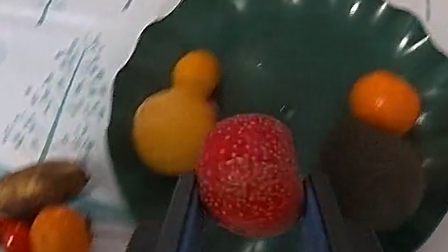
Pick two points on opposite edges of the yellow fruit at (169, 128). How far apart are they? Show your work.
Actual size ≈ 5.3 cm
Endpoints: (150, 169), (189, 89)
Size in pixels = sqrt((189 - 150)^2 + (169 - 89)^2) = 89 px
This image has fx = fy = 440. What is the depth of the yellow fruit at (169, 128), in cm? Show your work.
Distance = focal length * actual size / size in pixels = 440 * 5.3 / 89 = 26.2 cm
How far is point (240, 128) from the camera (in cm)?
11.2
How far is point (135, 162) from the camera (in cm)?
26.8
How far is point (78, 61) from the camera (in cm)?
33.7
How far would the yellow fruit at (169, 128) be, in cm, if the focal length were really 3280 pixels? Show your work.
Distance = focal length * actual size / size in pixels = 3280 * 5.3 / 89 = 195.3 cm
